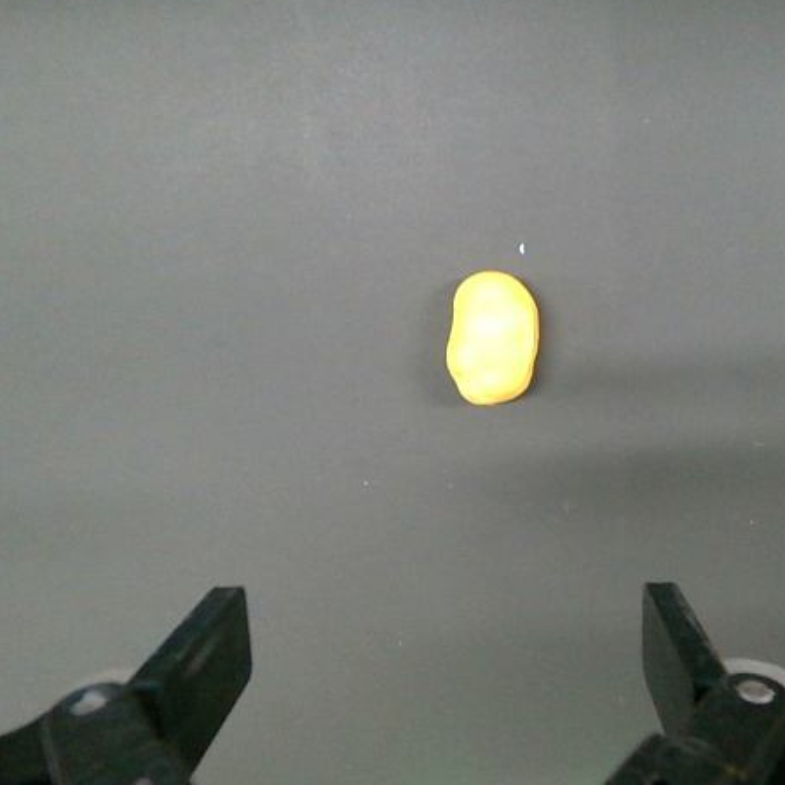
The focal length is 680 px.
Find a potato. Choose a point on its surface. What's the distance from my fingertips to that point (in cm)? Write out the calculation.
Where the fingertips would meet: pixel (447, 629), depth ≈ 16.4 cm
Potato: pixel (496, 337), depth ≈ 45.5 cm
Ahead = object depth − fingertip depth = 45.5 − 16.4 = 29.1 cm
Right of the fingertips ≈ 1.4 cm
Down from the fingertips ≈ -8.7 cm
Total distance = √(ahead² + right² + down²) = √(29.1² + 1.4² + (-8.7)²) = 30.4 cm
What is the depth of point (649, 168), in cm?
47.1
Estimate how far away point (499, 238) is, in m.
0.484
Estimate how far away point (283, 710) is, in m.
0.575
